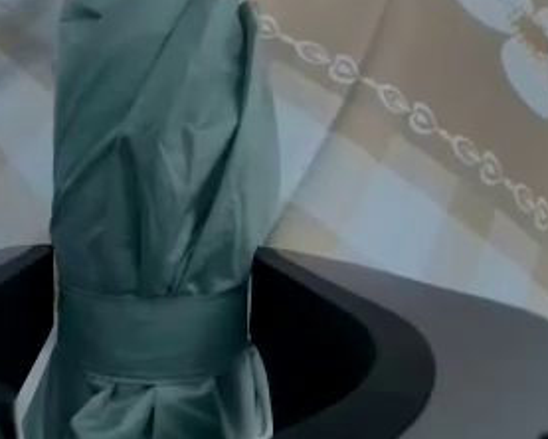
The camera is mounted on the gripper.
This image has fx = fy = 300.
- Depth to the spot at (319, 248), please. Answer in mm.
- 149 mm
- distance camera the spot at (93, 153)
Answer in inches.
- 2.7 in
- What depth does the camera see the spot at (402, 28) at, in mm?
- 184 mm
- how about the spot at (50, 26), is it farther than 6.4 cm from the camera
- yes
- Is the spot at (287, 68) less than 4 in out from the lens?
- no
